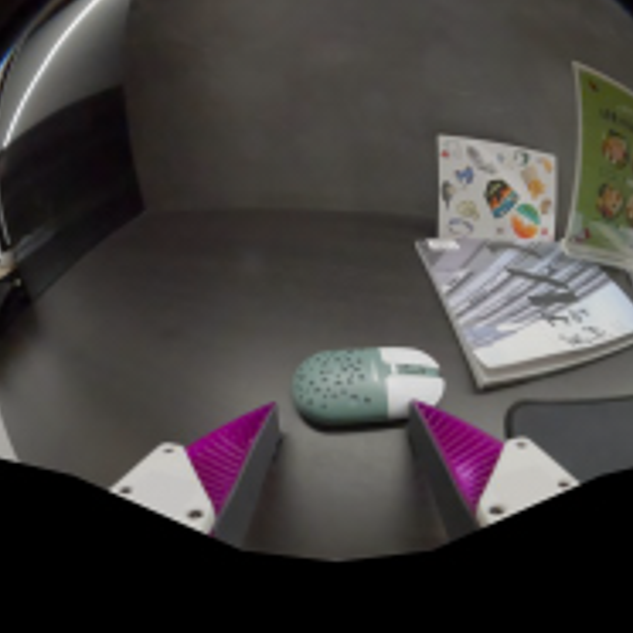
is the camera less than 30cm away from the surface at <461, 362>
Yes.
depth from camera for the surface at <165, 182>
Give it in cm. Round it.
58cm.
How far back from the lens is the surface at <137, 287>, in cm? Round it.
37cm.
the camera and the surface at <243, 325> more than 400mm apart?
No.
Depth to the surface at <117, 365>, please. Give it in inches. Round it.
10in.
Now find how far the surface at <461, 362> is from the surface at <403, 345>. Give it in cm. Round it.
5cm.
